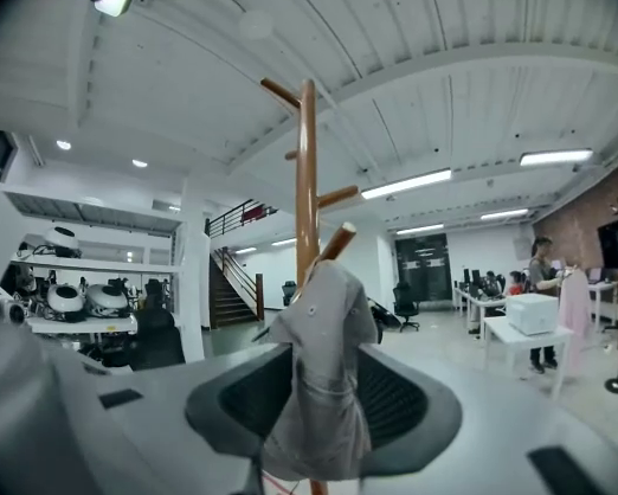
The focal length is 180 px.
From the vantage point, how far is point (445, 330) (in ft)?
9.261

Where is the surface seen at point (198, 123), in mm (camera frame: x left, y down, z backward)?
(1148, -1264, -1486)

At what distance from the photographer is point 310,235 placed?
0.221 m

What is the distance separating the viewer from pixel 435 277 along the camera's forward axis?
4204 mm

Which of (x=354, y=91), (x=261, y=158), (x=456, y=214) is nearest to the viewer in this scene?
(x=354, y=91)

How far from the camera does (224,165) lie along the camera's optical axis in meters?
2.160

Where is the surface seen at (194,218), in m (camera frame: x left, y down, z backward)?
(1.301, -0.333, -1.859)

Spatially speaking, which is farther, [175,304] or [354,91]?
[175,304]

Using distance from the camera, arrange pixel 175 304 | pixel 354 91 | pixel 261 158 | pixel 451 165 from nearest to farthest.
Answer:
pixel 354 91, pixel 175 304, pixel 261 158, pixel 451 165

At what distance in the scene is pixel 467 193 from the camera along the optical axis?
2738mm

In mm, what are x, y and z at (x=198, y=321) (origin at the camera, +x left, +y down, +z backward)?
(1180, 769, -1660)

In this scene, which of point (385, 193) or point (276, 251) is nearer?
point (385, 193)

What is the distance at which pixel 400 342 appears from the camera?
9.181ft

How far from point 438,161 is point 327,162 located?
1605mm

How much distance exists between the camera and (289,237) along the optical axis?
4821 millimetres

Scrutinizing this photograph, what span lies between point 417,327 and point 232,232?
18.231 ft

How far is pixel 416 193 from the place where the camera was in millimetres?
2982

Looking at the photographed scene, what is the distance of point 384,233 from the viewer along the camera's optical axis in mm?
4428

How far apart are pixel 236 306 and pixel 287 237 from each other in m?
2.311

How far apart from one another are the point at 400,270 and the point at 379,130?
160.59 inches

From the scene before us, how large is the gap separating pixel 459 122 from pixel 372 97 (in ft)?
3.844

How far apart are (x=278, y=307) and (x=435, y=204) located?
4848 millimetres
